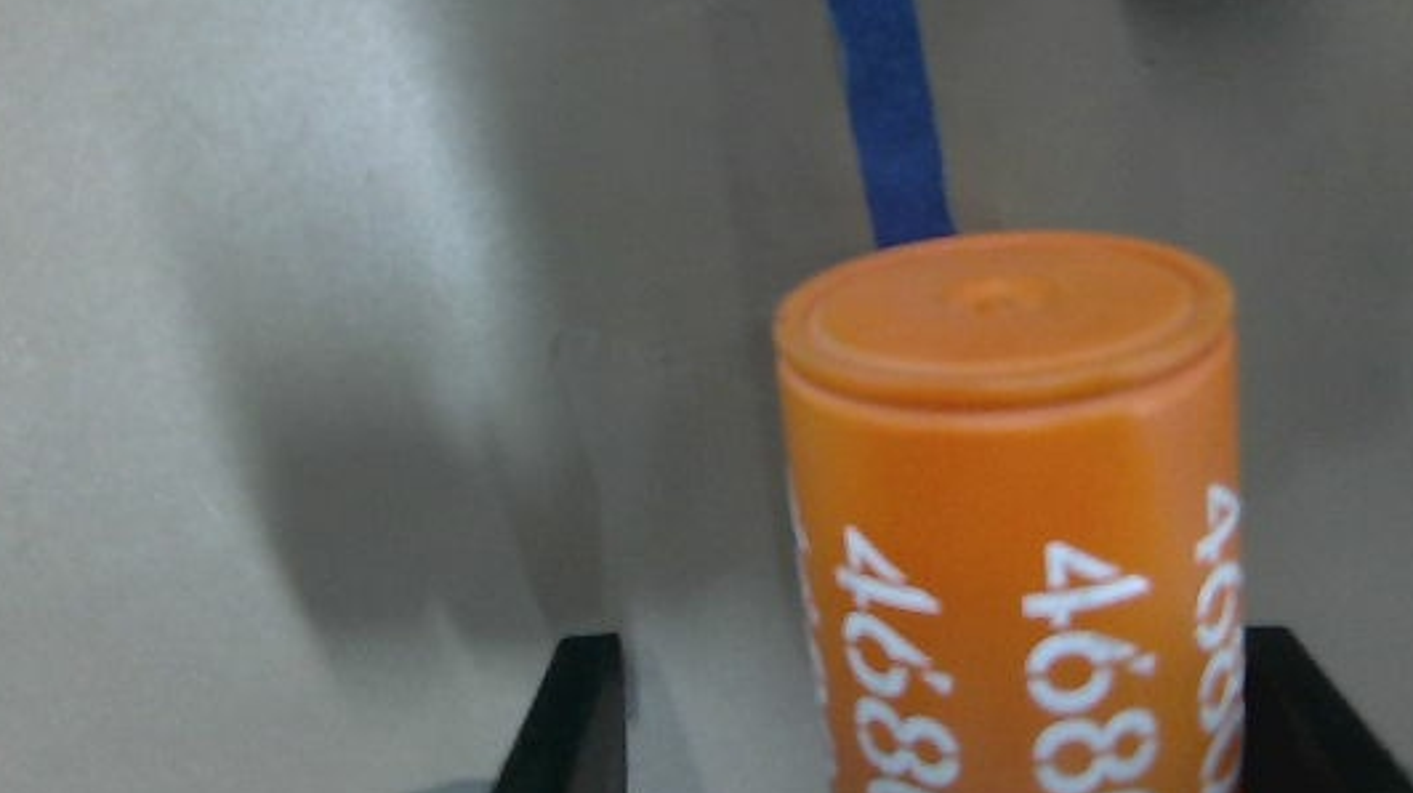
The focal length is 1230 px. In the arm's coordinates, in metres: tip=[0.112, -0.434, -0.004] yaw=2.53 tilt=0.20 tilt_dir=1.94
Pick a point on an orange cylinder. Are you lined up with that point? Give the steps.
Orange cylinder: pixel (1012, 435)
Spot straight below the gripper: (910, 666)
Offset right in the image ≈ -0.002 m
Offset up in the image ≈ 0.051 m
Image right, in the arm's axes = (cos(yaw), sin(yaw)) = (cos(2.53), sin(2.53)) = (-0.819, 0.574)
Image up, in the arm's axes = (-sin(yaw), cos(yaw)) = (-0.574, -0.819)
Move = offset right · image right + offset up · image up = -0.002 · (-0.819, 0.574) + 0.051 · (-0.574, -0.819) = (-0.028, -0.043) m
Target = tip + move = (0.112, -0.434) + (-0.028, -0.043) = (0.084, -0.477) m
Length of the move = √((-0.028)² + (-0.043)²) = 0.051 m
Lined up (within 0.02 m)? 0.051 ≥ 0.02, so no
